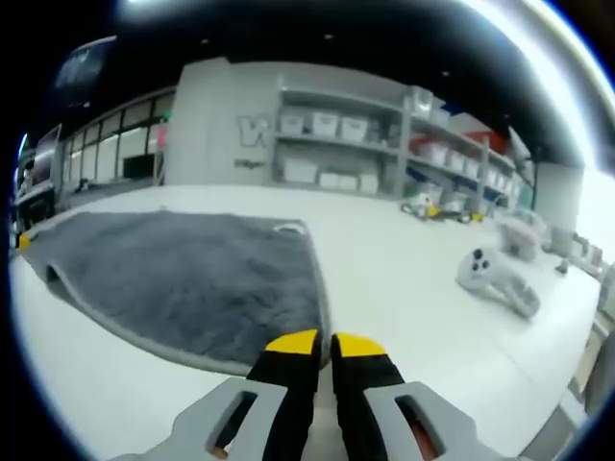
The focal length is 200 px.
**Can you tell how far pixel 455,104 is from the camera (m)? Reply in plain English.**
Along the camera's viewing axis, pixel 455,104 is 2.428m out.

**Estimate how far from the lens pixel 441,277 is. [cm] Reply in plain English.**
From the viewpoint of this photo, pixel 441,277 is 23.7cm away.

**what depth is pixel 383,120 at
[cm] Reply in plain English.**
The range from the camera to pixel 383,120 is 250.5cm.

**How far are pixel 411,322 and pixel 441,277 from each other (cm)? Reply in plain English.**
The real-world distance between pixel 411,322 and pixel 441,277 is approximately 12.5cm.

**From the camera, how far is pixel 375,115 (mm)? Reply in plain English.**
From the lens, pixel 375,115 is about 2362mm away.

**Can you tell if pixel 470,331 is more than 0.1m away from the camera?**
Yes.

